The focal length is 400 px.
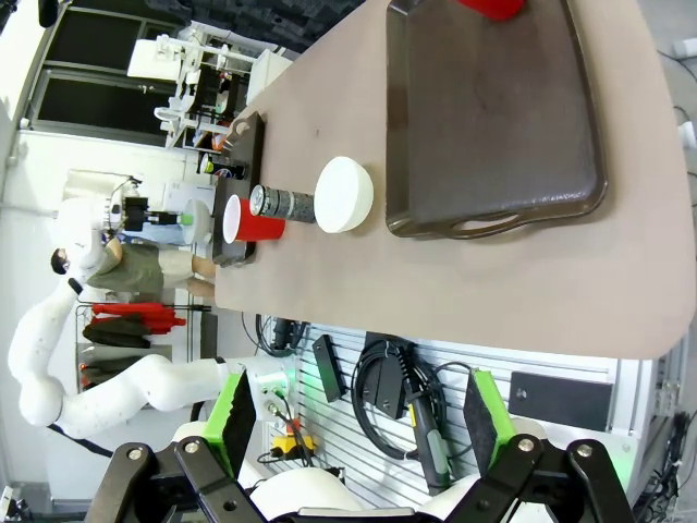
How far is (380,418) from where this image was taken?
74.9 cm

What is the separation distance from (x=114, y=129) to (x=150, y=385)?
3.44 metres

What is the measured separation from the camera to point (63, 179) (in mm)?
2980

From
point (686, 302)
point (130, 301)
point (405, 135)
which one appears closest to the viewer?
point (686, 302)

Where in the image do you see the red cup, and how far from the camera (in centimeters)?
(254, 226), 76.1 centimeters

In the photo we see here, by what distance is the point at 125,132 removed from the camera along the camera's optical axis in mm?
3301

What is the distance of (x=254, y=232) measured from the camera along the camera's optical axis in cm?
76.9

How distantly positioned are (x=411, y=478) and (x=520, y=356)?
340 millimetres

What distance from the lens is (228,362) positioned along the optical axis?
103.2 centimetres

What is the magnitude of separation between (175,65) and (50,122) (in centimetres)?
149.4

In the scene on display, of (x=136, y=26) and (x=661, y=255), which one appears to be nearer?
(x=661, y=255)

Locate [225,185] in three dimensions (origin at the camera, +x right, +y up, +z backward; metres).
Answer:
(-0.376, 0.248, -1.104)

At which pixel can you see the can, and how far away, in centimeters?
[281,203], 64.7 centimeters

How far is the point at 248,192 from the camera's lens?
0.93 meters

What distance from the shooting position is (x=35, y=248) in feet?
9.36

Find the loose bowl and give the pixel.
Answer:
(343, 193)

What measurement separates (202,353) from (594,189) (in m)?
4.30

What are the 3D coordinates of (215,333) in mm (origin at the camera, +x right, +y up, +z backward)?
(-1529, -702, -4140)

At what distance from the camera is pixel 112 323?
11.106 feet

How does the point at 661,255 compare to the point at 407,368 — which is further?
the point at 407,368
